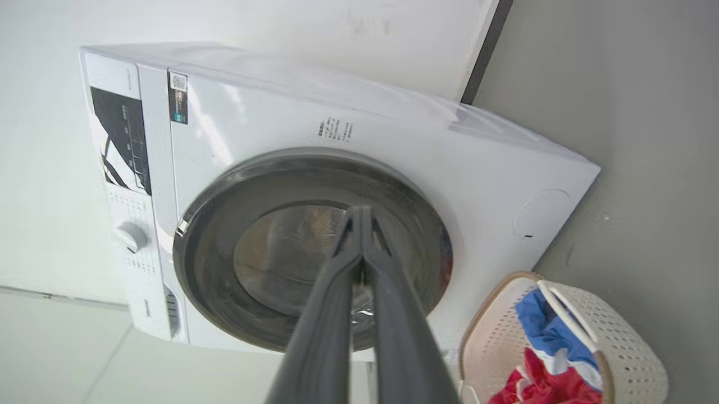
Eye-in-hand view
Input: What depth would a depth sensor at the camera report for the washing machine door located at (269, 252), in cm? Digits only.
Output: 54.0
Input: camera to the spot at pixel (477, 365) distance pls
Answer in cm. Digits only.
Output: 57.7
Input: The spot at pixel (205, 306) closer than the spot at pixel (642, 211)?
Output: No.
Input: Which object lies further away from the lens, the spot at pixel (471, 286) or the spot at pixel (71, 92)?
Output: spot at pixel (71, 92)
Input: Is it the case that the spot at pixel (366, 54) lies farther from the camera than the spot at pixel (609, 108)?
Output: Yes.
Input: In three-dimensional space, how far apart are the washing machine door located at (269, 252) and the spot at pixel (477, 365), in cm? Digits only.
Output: 49.4
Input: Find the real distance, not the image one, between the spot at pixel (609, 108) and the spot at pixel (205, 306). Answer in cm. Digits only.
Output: 86.4
